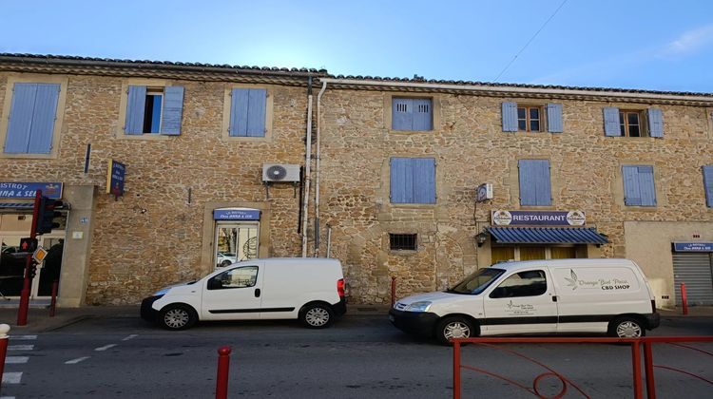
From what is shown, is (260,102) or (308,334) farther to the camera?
(260,102)

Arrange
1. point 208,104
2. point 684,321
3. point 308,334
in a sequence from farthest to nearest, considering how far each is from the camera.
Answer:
point 208,104
point 684,321
point 308,334

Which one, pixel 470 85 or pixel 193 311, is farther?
pixel 470 85

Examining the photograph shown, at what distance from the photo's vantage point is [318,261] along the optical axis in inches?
356

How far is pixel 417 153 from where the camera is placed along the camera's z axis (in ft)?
42.9

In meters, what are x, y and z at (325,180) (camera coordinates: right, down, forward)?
(-0.95, -0.60, 12.69)

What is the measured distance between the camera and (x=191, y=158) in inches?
486

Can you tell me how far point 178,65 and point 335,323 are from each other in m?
8.85

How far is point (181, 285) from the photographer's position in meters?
8.51

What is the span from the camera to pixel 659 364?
19.3 ft

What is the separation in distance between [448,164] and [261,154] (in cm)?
581

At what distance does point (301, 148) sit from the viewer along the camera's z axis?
1273cm

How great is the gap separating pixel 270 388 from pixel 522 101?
12.2m

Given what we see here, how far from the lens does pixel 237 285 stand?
859 cm

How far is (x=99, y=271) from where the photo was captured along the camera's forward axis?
11.7m

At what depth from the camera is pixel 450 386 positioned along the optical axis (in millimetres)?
4918

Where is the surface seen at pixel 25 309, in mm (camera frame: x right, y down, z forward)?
(-6974, 2311, 8703)

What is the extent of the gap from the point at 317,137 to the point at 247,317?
616cm

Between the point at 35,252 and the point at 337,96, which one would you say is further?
the point at 337,96

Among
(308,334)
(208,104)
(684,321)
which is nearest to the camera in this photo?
(308,334)

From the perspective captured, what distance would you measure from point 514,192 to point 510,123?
2266 millimetres

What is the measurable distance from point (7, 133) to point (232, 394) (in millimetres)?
12073

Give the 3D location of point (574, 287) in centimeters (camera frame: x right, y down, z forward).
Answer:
(383, 154, 725)
